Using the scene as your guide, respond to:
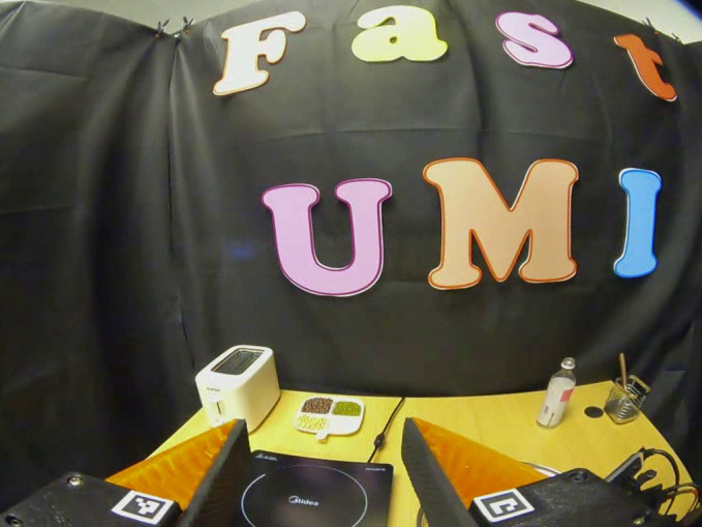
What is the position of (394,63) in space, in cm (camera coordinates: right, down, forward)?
(10.9, -52.0, 62.7)

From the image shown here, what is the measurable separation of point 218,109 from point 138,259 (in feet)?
1.679

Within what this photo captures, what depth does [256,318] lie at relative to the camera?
32.55 inches

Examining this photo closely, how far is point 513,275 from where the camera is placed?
648 mm

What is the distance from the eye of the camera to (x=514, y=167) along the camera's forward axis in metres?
0.599

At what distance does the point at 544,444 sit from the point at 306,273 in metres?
0.697

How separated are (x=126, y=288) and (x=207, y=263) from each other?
236 millimetres

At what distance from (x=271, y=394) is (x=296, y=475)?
0.312 m

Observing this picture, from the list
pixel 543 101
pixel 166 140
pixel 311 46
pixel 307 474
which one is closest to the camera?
pixel 307 474

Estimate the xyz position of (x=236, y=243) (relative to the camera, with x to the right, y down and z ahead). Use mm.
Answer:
(-287, -58, 793)

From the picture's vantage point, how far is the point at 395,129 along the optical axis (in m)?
0.650

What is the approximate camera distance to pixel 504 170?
23.85 inches

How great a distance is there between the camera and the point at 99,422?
55.7 cm

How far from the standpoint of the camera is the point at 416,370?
77.0 cm

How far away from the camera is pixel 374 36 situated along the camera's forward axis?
2.058 feet

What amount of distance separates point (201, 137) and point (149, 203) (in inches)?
9.98

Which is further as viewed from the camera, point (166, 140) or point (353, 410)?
point (166, 140)

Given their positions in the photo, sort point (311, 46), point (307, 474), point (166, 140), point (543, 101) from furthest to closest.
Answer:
point (166, 140) > point (311, 46) > point (543, 101) > point (307, 474)

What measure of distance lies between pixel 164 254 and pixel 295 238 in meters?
0.412

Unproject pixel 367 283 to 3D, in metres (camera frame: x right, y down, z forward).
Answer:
(0.037, 0.049, 0.732)

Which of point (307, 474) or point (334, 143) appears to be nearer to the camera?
point (307, 474)

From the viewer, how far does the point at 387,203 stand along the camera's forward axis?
0.677 metres
